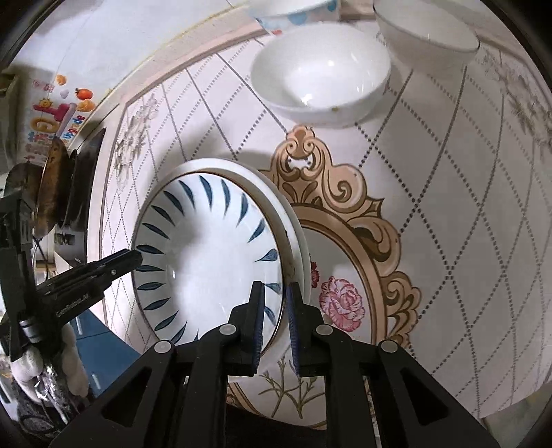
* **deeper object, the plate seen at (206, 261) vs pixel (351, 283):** The plate seen at (206, 261).
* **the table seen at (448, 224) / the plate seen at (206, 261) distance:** 22.2 centimetres.
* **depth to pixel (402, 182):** 14.9 centimetres.
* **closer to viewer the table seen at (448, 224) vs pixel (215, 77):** The table seen at (448, 224).
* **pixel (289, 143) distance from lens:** 18.8 centimetres.
